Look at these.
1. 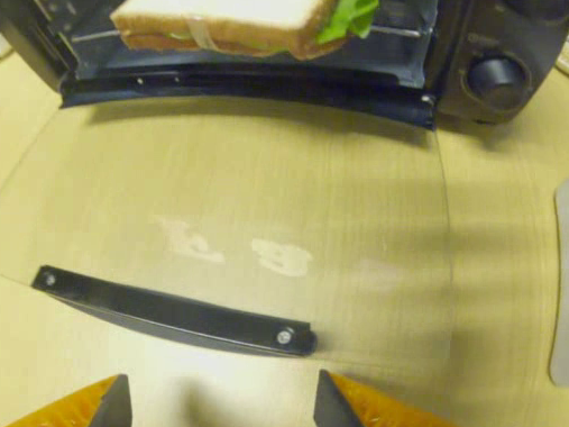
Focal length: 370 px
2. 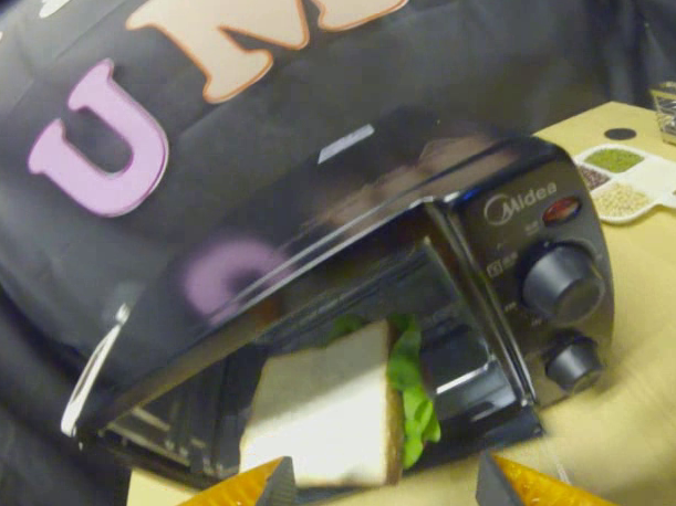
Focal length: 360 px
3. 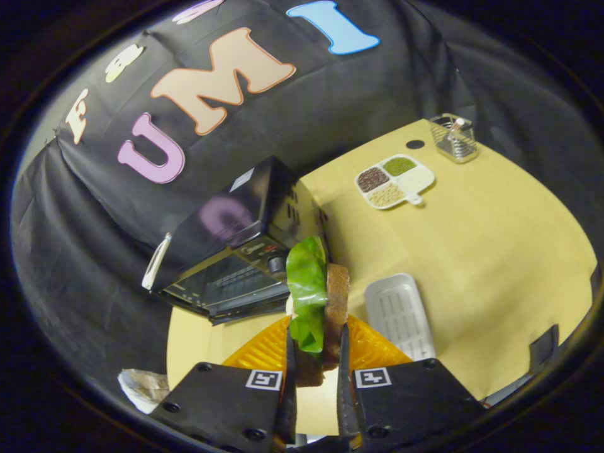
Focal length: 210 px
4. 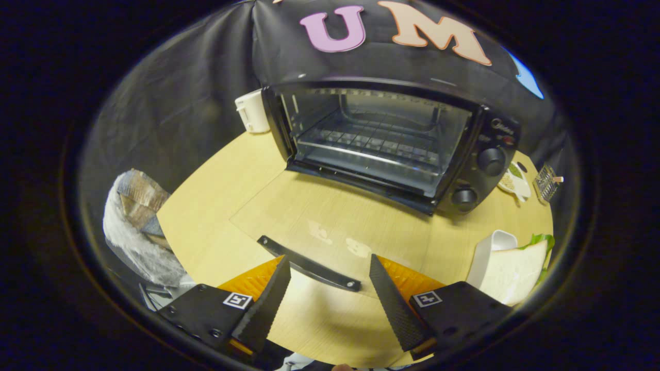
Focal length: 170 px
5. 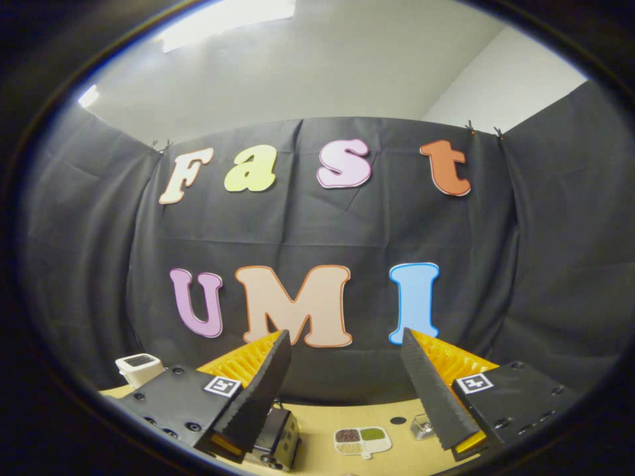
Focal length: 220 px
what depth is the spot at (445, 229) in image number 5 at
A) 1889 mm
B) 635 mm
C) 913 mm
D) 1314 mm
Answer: B) 635 mm
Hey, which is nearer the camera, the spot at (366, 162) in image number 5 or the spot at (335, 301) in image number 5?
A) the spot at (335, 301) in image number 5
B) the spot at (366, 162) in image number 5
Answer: A) the spot at (335, 301) in image number 5
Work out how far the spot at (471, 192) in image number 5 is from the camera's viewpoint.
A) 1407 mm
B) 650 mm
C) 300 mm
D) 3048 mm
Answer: B) 650 mm
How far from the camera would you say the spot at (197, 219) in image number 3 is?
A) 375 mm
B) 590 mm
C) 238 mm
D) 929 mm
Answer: A) 375 mm
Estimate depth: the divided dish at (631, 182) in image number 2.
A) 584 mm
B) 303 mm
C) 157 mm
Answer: B) 303 mm
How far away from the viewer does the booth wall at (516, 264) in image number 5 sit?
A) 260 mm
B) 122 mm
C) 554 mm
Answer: C) 554 mm
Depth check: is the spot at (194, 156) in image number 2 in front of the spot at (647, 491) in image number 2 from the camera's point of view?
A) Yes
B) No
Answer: B) No
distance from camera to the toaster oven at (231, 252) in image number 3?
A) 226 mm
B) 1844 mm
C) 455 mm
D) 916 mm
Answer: A) 226 mm
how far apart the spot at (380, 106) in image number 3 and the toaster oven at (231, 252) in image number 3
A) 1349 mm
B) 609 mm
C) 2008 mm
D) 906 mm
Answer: B) 609 mm
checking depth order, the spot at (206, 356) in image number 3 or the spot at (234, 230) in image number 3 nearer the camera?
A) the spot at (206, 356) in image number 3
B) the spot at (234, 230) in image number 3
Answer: B) the spot at (234, 230) in image number 3
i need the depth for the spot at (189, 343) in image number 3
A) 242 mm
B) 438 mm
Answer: B) 438 mm
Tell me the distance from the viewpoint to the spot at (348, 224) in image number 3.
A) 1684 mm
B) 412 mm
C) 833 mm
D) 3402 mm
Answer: B) 412 mm
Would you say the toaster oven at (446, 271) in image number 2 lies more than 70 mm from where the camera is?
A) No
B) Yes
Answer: B) Yes
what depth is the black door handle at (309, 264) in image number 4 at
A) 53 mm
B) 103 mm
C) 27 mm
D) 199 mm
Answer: D) 199 mm
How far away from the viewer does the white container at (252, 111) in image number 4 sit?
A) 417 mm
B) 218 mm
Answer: A) 417 mm
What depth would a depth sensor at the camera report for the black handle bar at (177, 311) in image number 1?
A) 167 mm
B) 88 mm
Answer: A) 167 mm
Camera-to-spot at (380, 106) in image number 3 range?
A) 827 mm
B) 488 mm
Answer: B) 488 mm
